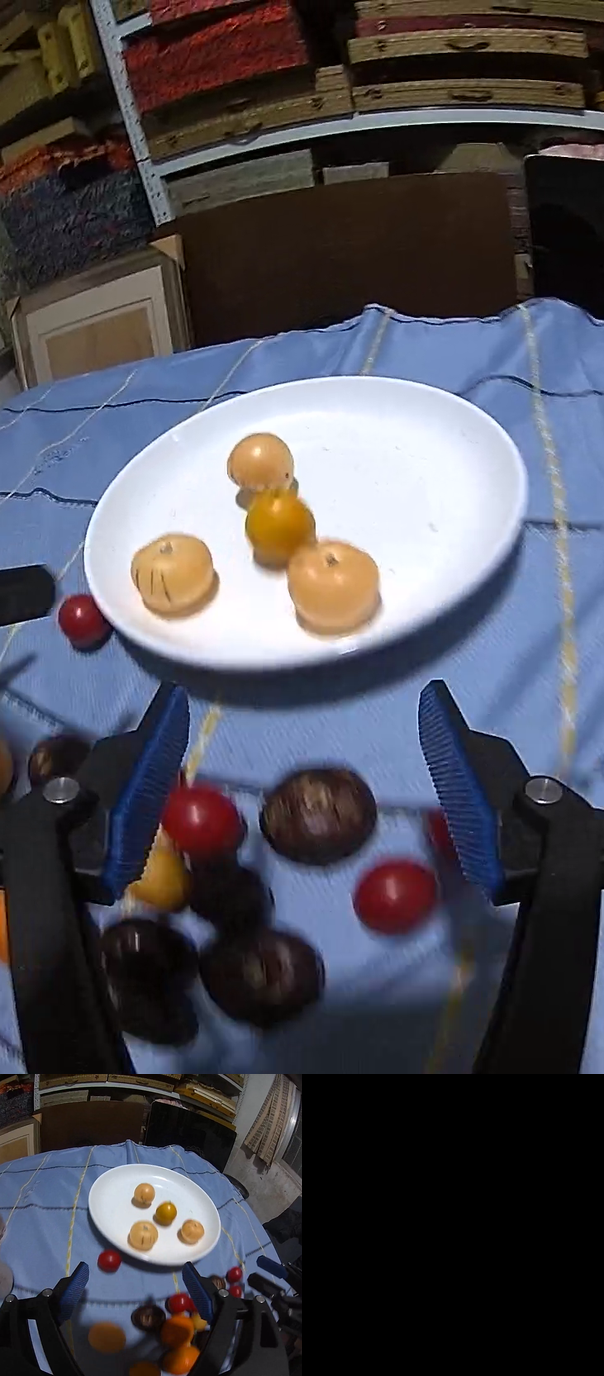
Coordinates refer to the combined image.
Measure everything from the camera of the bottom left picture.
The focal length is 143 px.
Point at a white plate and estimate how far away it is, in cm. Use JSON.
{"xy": [114, 1218], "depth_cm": 24.8}
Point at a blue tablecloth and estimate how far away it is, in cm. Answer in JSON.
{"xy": [44, 1204], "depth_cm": 24.9}
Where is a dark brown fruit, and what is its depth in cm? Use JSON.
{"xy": [148, 1318], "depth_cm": 14.3}
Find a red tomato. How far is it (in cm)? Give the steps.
Position in the image: (109, 1260)
Endpoints: (98, 1257), (120, 1264)
Size in the image = sqrt((120 - 98)**2 + (1264 - 1257)**2) = 23 px
Real size ~ 3.1 cm
Distance from the camera = focal length * real size / size in the image = 143 * 3.1 / 23 = 19.3 cm
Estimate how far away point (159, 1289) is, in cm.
19.0
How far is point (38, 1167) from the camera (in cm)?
33.3
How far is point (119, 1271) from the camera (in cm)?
19.7
